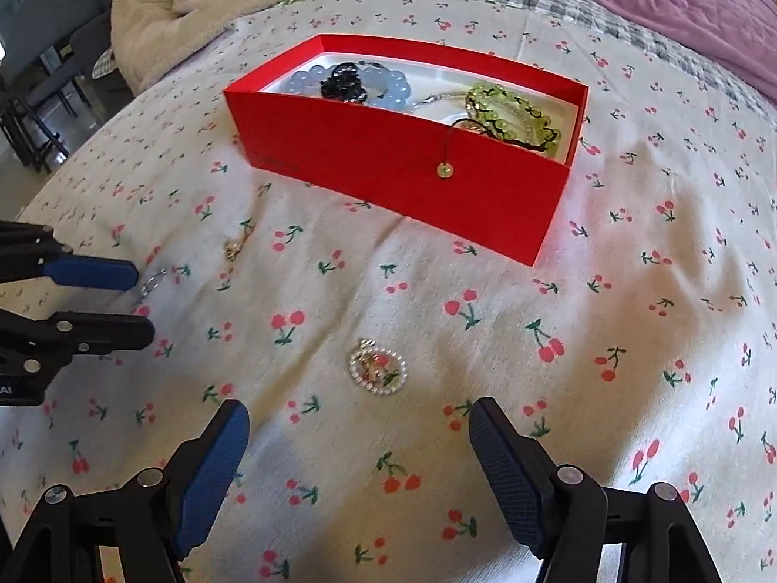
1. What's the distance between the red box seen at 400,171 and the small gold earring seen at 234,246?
3.6 inches
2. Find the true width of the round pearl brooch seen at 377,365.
0.9 inches
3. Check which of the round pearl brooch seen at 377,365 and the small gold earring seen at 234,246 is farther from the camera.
the small gold earring
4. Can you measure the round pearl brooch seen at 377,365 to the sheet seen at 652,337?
4.5 inches
